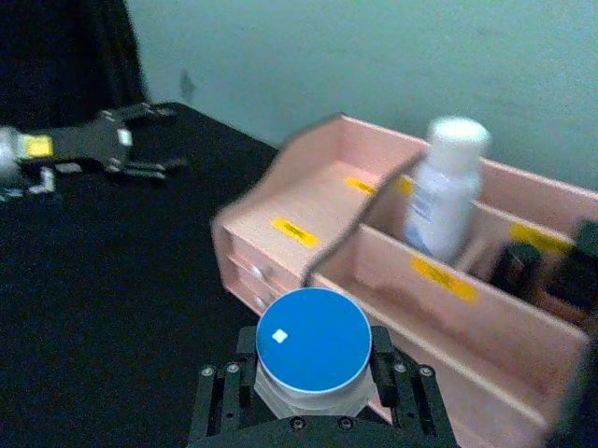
Prompt: Distance from camera to the surface at (123, 201): does it exceed 0.99 meters?
Response: no

Prompt: How far from the camera would you say the surface at (588, 223) is? Tell me briefly.
Response: Roughly 0.225 meters.

Prompt: Which is farther away in this picture, the surface at (303, 45) or the jar at (314, 340)? Answer in a sentence.
Response: It's the surface at (303, 45).

Prompt: Measure the jar at (314, 340) to the surface at (123, 201), straight line. Answer in a sentence.
Response: I get 0.464 meters.

Prompt: From where the camera stands, is the surface at (102, 183) or the surface at (457, 367) closer? Tell me briefly.
Response: The surface at (457, 367), I think.

Prompt: depth from camera for the surface at (169, 217)
Tell me briefly.
Response: Depth: 0.490 meters.

Prompt: Report the depth value at the surface at (386, 337). Answer in a sentence.
Response: I'd say 0.151 meters.

